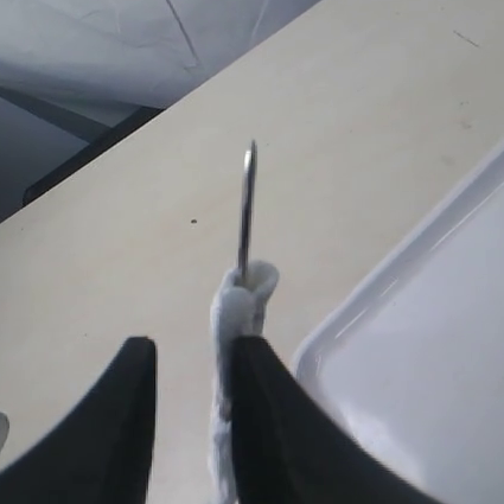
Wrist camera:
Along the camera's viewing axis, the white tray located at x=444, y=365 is 0.33 m out.
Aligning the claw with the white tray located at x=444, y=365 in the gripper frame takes 0.14 m to the right and 0.12 m down.
